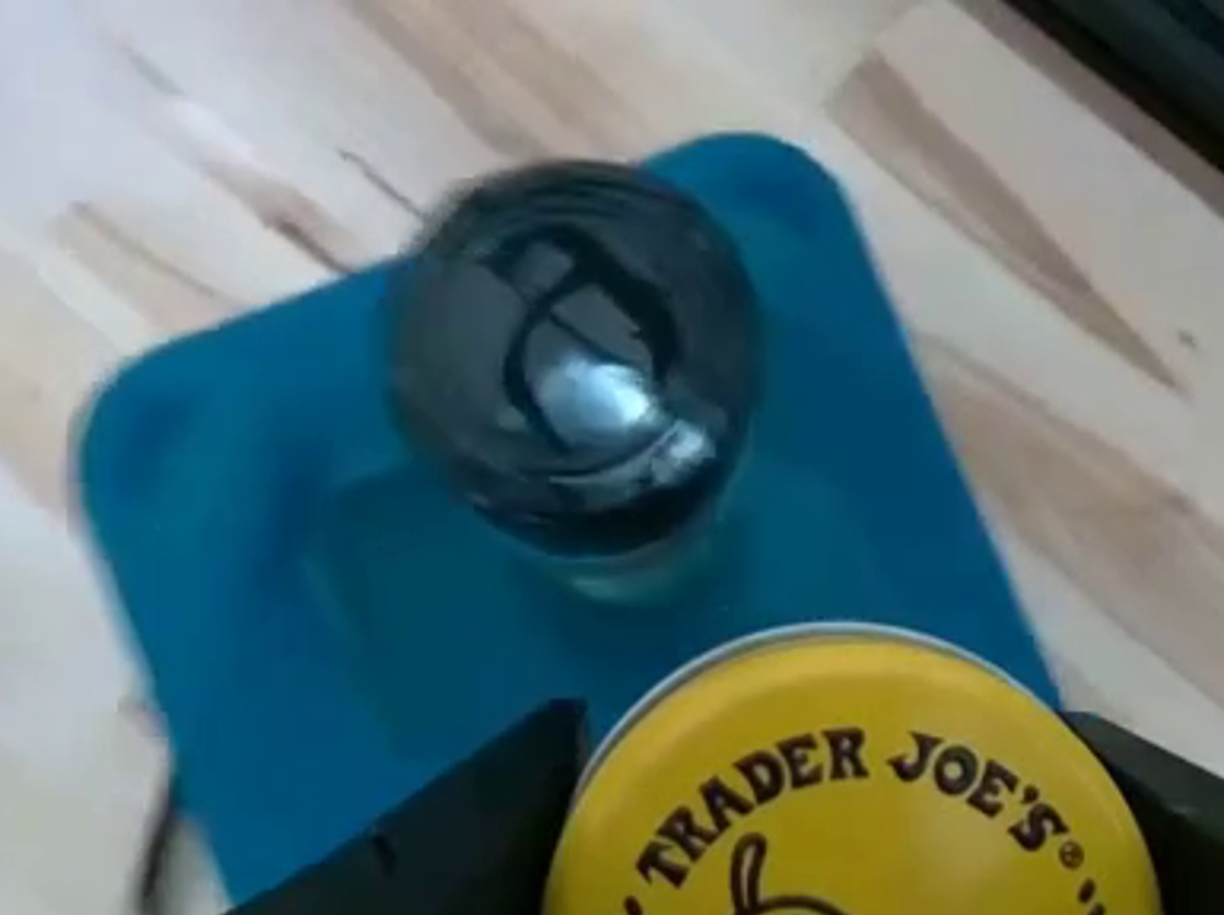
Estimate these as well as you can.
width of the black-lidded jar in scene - 4.3 cm
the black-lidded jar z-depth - 11.5 cm
